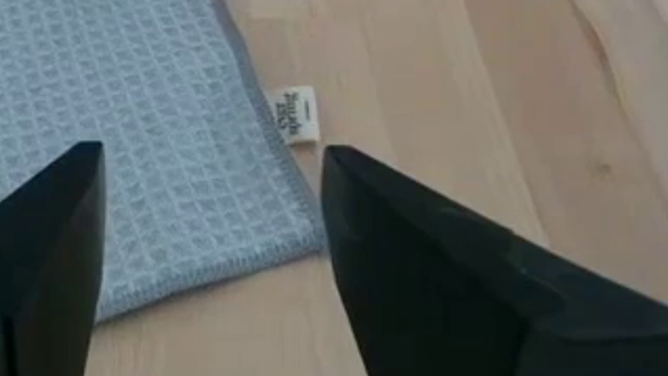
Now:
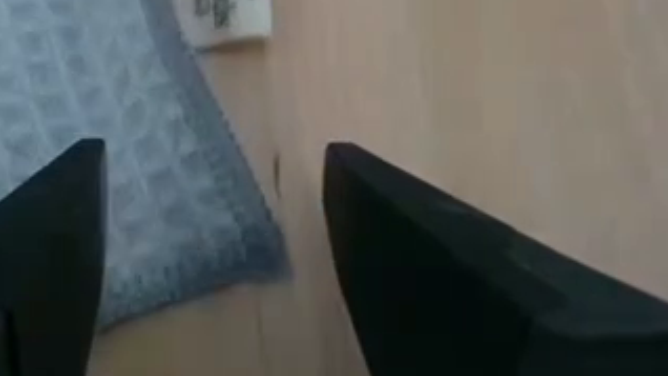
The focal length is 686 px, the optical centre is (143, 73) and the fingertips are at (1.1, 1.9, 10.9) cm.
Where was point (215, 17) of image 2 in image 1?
[289, 130]
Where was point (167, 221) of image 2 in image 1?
[276, 224]
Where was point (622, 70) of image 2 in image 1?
[488, 171]
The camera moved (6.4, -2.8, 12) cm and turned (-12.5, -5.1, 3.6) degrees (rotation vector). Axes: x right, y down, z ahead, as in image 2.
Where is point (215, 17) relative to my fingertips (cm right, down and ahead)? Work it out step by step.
In image 1: (289, 130)
Lens distortion: small
Without the rotation = (289, 130) rotated by (12.5, 5.1, -3.6) degrees = (354, -32)
Parallax in x = 354 - 215 = 139 px
Pixels from centre = 354 - 143 = 211 px
Depth = (focal length · move right - pixels from centre · move ahead) / parallax = (686 · 6.4 - 211 · 12) / 139 = (4390.4 - 2532) / 139 = 1858.4 / 139 = 13.4 cm
Right of the camera = (x - centre x) · depth / focal length = (215 - 143) · 13.4 / 686 = 1.4 cm
Down from the camera = (y - centre y) · depth / focal length = (17 - 73) · 13.4 / 686 = -1.1 cm
Offset = (right, down, depth) - fingertips = (1.4, -1.1, 13.4) - (1.1, 1.9, 10.9) = (0.3, -3.0, 2.5) cm
Between the fingers? no
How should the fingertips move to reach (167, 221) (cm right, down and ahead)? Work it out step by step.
In image 1: (276, 224)
Lens distortion: small
Without the rotation = (276, 224) rotated by (12.5, 5.1, -3.6) degrees = (342, 63)
Parallax in x = 342 - 167 = 175 px
Pixels from centre = 342 - 143 = 199 px
Depth = (focal length · move right - pixels from centre · move ahead) / parallax = (686 · 6.4 - 199 · 12) / 175 = (4390.4 - 2388) / 175 = 2002.4 / 175 = 11.4 cm
Right of the camera = (x - centre x) · depth / focal length = (167 - 143) · 11.4 / 686 = 0.4 cm
Down from the camera = (y - centre y) · depth / focal length = (221 - 73) · 11.4 / 686 = 2.5 cm
Offset = (right, down, depth) - fingertips = (0.4, 2.5, 11.4) - (1.1, 1.9, 10.9) = (-0.7, 0.6, 0.5) cm
Between the fingers? yes
